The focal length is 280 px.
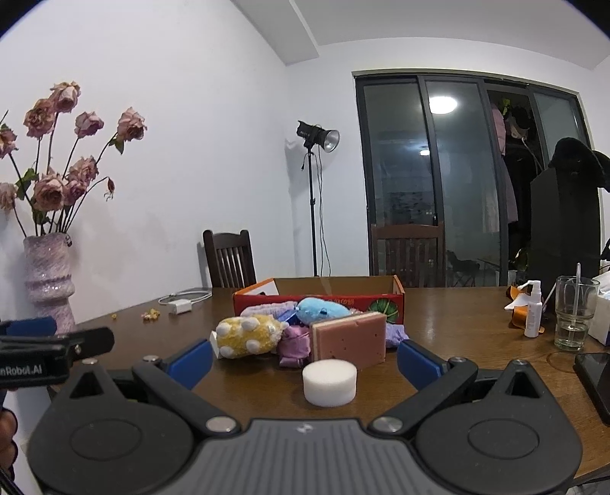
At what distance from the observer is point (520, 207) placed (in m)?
2.46

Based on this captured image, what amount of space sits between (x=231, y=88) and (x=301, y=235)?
127.6 cm

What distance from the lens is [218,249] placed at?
3.845 ft

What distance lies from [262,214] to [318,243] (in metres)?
0.60

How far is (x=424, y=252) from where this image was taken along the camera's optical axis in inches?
61.62

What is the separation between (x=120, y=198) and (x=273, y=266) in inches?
49.66

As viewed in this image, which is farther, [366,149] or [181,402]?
[366,149]

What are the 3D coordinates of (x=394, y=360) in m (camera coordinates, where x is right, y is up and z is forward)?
(0.125, -0.121, 0.375)

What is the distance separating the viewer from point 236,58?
1.32 m

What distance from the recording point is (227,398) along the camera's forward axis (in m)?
0.30

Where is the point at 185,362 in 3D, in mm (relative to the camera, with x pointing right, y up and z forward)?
(-49, -36, 104)

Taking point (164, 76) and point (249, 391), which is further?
point (164, 76)

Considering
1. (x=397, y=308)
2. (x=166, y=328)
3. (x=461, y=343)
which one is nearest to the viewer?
(x=461, y=343)

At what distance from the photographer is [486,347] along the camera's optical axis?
36.9 cm

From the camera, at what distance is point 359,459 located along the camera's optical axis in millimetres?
45

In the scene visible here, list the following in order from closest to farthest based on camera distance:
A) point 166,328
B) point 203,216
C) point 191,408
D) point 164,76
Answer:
1. point 191,408
2. point 166,328
3. point 164,76
4. point 203,216

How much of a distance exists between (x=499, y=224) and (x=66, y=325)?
2.65 meters

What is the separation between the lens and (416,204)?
2133mm

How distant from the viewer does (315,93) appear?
2.08m

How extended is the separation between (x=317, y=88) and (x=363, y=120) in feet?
1.63

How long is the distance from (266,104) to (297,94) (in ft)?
1.81

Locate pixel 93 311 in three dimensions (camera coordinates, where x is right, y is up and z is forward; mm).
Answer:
(-615, -105, 645)
